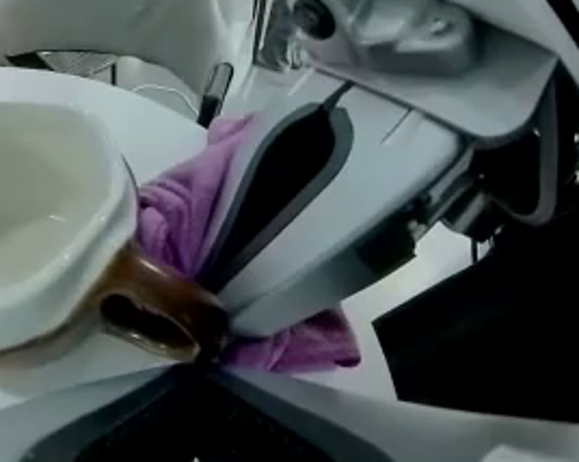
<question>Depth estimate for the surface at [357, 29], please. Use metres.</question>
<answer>0.104 metres</answer>
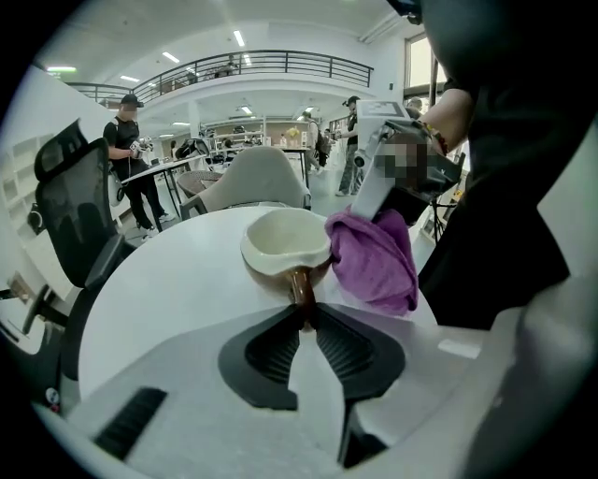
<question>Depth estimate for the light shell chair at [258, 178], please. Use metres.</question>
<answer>0.696 metres</answer>
